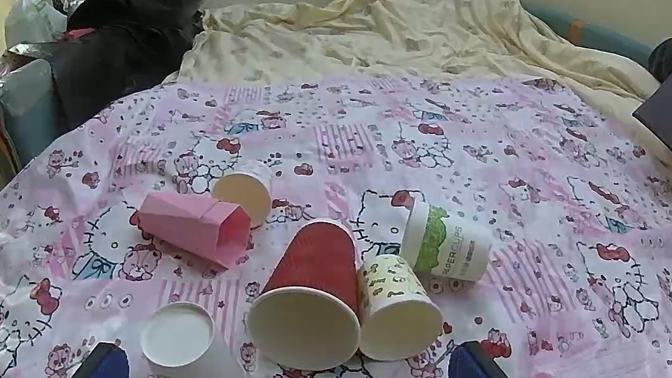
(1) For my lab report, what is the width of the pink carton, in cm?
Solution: 6.7 cm.
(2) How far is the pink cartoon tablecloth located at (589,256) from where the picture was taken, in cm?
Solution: 34.0 cm.
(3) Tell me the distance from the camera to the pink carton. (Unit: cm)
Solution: 38.7 cm.
